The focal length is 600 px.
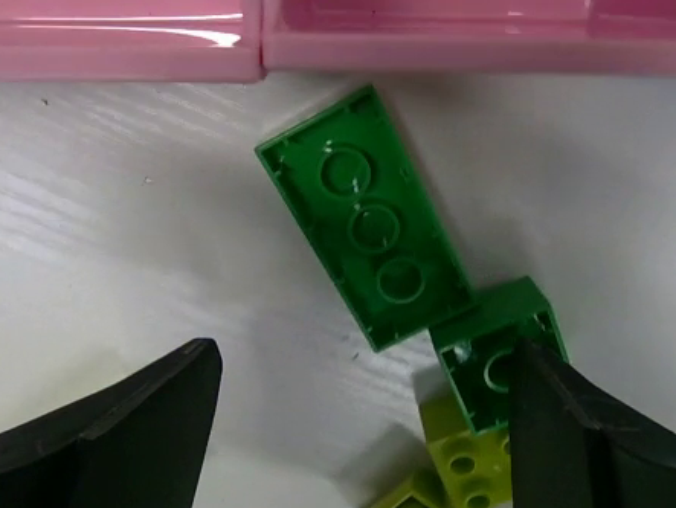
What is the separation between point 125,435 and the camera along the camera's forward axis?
0.096 meters

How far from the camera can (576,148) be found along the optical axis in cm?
15.7

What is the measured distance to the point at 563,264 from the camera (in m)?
0.169

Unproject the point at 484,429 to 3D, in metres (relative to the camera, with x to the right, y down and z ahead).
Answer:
(0.040, 0.048, 0.160)

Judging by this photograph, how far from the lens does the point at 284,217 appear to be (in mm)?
163

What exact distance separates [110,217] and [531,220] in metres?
0.114

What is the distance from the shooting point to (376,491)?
0.198 metres

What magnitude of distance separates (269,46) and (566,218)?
114 mm

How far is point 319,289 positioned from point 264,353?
0.087ft

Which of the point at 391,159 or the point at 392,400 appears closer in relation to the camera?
the point at 391,159

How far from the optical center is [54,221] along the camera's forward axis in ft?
0.534

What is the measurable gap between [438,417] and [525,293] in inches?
1.84

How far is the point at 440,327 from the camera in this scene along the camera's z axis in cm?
16.1

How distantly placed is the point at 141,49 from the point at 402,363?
12.7 centimetres

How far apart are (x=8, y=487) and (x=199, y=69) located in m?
0.054

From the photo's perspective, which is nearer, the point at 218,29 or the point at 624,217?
the point at 218,29

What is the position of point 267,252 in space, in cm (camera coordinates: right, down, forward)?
(-1.9, 0.0, 16.7)

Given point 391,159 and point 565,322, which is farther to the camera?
point 565,322

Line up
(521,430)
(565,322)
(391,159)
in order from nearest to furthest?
1. (521,430)
2. (391,159)
3. (565,322)

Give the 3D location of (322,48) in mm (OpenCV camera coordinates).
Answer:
(-2, -26, 76)

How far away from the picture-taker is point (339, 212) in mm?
155

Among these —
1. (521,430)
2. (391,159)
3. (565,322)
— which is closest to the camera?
(521,430)

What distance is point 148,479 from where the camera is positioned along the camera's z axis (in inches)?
4.15
